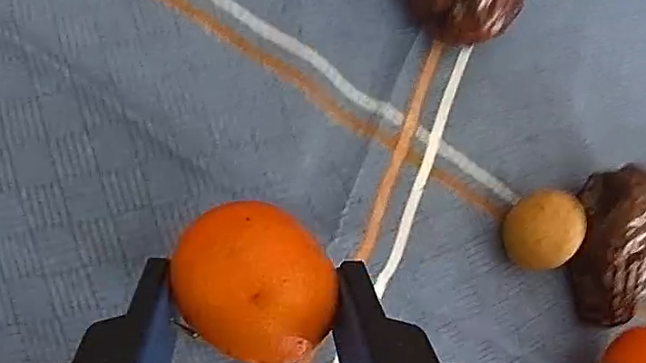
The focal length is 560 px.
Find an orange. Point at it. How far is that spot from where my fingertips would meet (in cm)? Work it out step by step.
Where the fingertips would meet: pixel (246, 271), depth ≈ 13.1 cm
Orange: pixel (250, 277), depth ≈ 9.7 cm
Forward = object depth − fingertip depth = 9.7 − 13.1 = -3.4 cm
Right of the fingertips ≈ 0.1 cm
Down from the fingertips ≈ -0.8 cm
Straight-line distance = √(forward² + right² + down²) = √((-3.4)² + 0.1² + (-0.8)²) = 3.5 cm
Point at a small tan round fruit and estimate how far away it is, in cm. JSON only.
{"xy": [543, 228], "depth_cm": 14.3}
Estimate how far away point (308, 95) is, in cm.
15.1
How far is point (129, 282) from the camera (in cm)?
13.2
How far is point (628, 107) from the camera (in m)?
0.180
